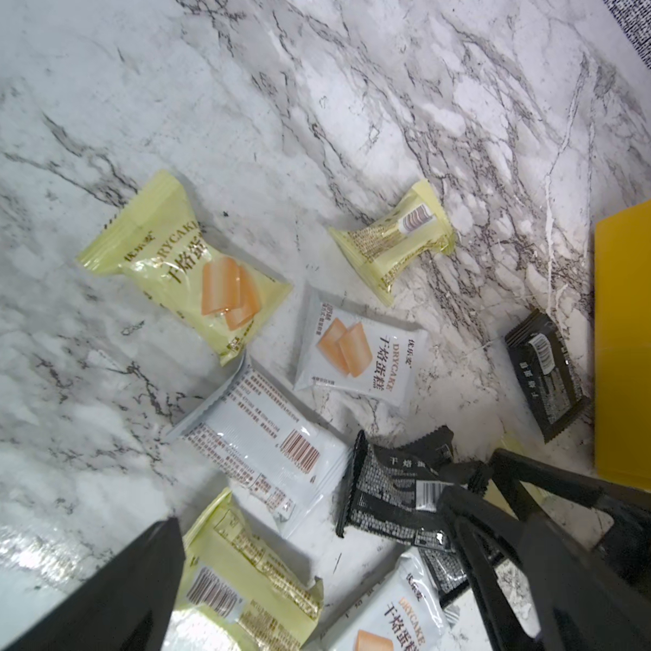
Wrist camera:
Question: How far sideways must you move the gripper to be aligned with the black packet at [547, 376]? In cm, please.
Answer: right 14.0 cm

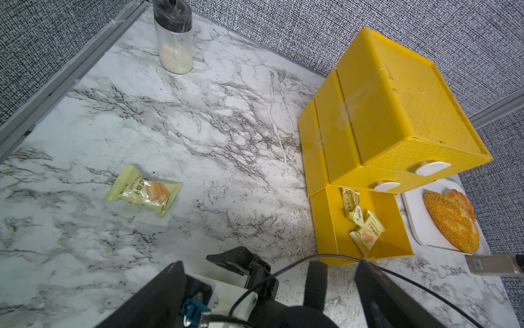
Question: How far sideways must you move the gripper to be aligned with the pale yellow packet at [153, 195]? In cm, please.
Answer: left 16.5 cm

